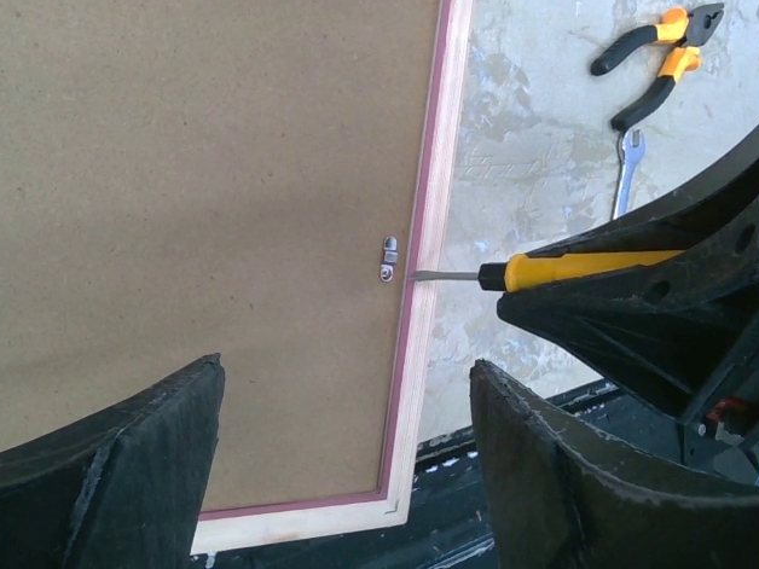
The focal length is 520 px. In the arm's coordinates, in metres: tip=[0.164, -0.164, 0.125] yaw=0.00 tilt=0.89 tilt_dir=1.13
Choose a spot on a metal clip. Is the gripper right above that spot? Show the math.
Metal clip: pixel (390, 255)
Going straight down, the gripper lands at: (252, 324)
Gap right in the image ≈ 0.072 m
Gap up in the image ≈ 0.032 m
Image right, in the arm's axes = (cos(yaw), sin(yaw)) = (cos(0.00), sin(0.00)) = (1.000, 0.000)
Image up, in the arm's axes = (-sin(yaw), cos(yaw)) = (0.000, 1.000)
Move = gap right × image right + gap up × image up = 0.072 × (1.000, 0.000) + 0.032 × (0.000, 1.000) = (0.072, 0.032) m
Goal = tip + move = (0.164, -0.164) + (0.072, 0.032) = (0.236, -0.132) m
Distance to move = √(0.072² + 0.032²) = 0.079 m
Lined up (within 0.02 m)? 0.079 ≥ 0.02, so no
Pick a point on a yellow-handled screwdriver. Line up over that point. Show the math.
Yellow-handled screwdriver: pixel (526, 272)
Going straight down, the gripper lands at: (252, 324)
Gap right in the image ≈ 0.090 m
Gap up in the image ≈ 0.026 m
Image right, in the arm's axes = (cos(yaw), sin(yaw)) = (cos(0.00), sin(0.00)) = (1.000, 0.000)
Image up, in the arm's axes = (-sin(yaw), cos(yaw)) = (0.000, 1.000)
Move = gap right × image right + gap up × image up = 0.090 × (1.000, 0.000) + 0.026 × (0.000, 1.000) = (0.090, 0.026) m
Goal = tip + move = (0.164, -0.164) + (0.090, 0.026) = (0.254, -0.138) m
Distance to move = √(0.090² + 0.026²) = 0.094 m
Lined up to begin with (within 0.02 m)? 0.094 ≥ 0.02, so no
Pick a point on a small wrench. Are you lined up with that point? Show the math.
Small wrench: pixel (632, 139)
Going straight down, the gripper lands at: (252, 324)
Gap right in the image ≈ 0.272 m
Gap up in the image ≈ 0.115 m
Image right, in the arm's axes = (cos(yaw), sin(yaw)) = (cos(0.00), sin(0.00)) = (1.000, 0.000)
Image up, in the arm's axes = (-sin(yaw), cos(yaw)) = (0.000, 1.000)
Move = gap right × image right + gap up × image up = 0.272 × (1.000, 0.000) + 0.115 × (0.000, 1.000) = (0.272, 0.115) m
Goal = tip + move = (0.164, -0.164) + (0.272, 0.115) = (0.436, -0.049) m
Distance to move = √(0.272² + 0.115²) = 0.295 m
Lined up (within 0.02 m)? 0.295 ≥ 0.02, so no
